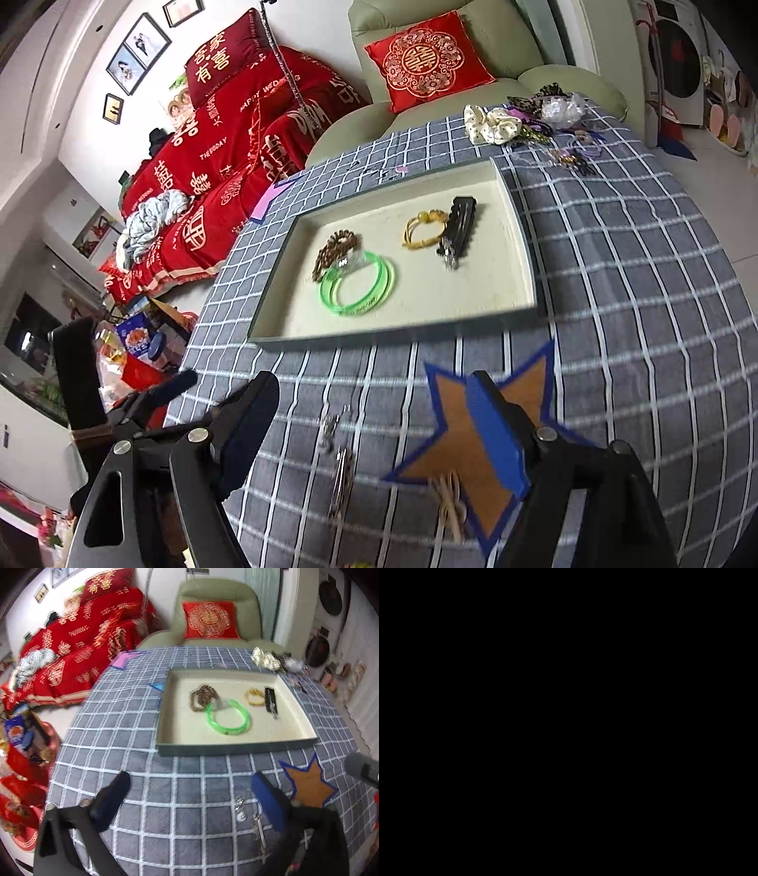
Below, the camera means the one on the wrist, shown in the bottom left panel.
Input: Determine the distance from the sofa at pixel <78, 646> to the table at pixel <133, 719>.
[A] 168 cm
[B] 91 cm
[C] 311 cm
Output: A
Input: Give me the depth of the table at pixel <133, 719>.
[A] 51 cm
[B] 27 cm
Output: B
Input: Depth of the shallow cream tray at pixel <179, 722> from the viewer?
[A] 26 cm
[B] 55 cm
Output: A
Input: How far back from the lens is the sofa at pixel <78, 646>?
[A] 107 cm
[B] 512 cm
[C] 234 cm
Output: A
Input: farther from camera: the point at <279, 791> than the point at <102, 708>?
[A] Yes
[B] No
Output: B
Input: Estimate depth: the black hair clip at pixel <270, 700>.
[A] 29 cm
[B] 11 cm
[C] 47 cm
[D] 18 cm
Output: A
